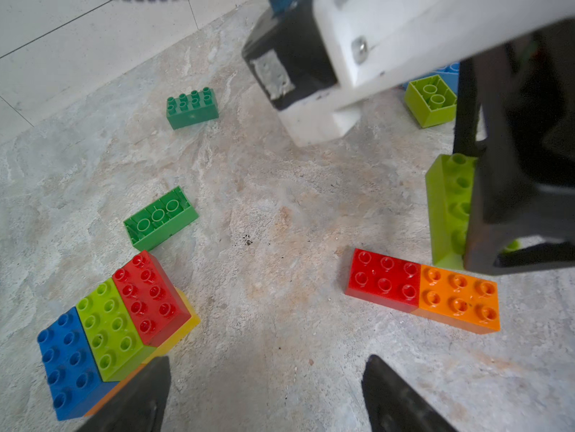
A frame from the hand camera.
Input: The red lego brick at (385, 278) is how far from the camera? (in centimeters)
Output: Estimated at 17.7 centimeters.
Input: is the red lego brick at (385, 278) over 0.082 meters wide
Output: No.
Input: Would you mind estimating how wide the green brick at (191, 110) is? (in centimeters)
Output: roughly 3.5 centimeters
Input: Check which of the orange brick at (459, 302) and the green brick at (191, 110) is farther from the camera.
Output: The green brick is more distant.
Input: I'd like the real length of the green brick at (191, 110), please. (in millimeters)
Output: I'd put the green brick at (191, 110) at 63 millimeters.
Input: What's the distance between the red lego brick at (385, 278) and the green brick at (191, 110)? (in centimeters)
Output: Around 27.6 centimeters.
